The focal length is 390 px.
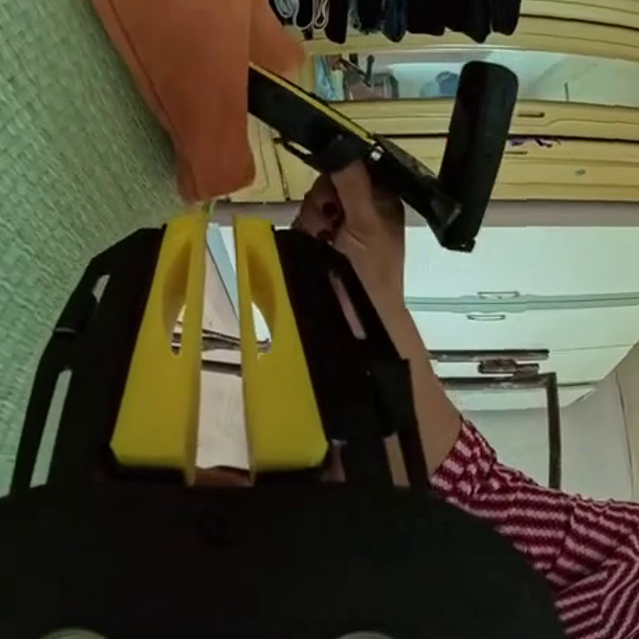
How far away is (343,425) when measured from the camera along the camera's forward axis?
76 mm

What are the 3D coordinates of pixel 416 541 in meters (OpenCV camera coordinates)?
(0.016, 0.034, 0.057)

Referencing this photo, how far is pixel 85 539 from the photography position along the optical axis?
1.82 inches

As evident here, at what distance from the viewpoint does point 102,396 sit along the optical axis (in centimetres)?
6.8

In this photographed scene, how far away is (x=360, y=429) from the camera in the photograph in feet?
0.247

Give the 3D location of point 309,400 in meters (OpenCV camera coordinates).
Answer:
(-0.002, 0.016, 0.078)

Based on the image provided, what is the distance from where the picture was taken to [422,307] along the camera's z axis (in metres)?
1.999

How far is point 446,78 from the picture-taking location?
0.977m

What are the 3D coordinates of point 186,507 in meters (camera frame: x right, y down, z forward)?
(-0.018, 0.029, 0.054)

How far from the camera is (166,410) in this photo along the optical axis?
7.0 cm

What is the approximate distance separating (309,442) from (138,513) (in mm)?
33

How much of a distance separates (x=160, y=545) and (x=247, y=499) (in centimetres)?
1.4

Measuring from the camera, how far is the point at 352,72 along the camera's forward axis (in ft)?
3.163

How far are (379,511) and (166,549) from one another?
3.2 centimetres

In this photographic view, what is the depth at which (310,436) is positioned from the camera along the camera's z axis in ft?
0.240
